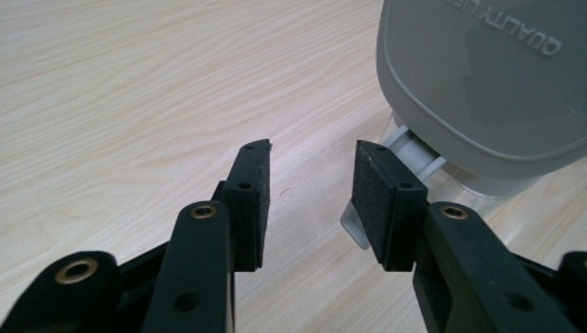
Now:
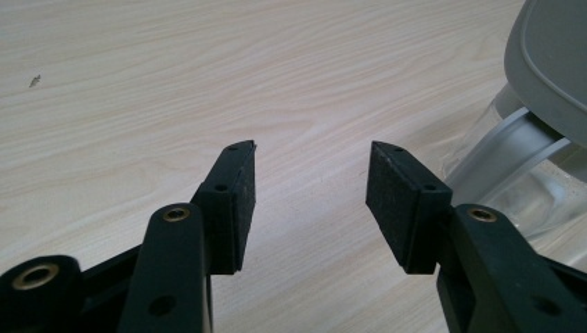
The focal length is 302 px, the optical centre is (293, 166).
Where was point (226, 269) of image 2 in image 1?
on the gripper
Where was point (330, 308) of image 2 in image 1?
out of view
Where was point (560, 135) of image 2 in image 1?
[437, 153]
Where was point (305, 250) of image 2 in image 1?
hidden
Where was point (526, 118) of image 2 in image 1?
[408, 136]
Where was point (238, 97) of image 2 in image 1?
[150, 125]
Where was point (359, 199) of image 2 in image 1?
[280, 221]
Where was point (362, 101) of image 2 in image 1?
[283, 113]
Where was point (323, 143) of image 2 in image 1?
hidden
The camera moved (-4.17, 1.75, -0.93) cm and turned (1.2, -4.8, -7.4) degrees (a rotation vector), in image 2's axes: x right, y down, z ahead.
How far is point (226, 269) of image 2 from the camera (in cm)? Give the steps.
Same point in image 1: it moves with the camera, so can't triangulate
Estimated depth ~ 8.6 cm
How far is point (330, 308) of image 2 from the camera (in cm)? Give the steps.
Same point in image 1: out of view, so can't triangulate
Estimated depth ~ 16.4 cm
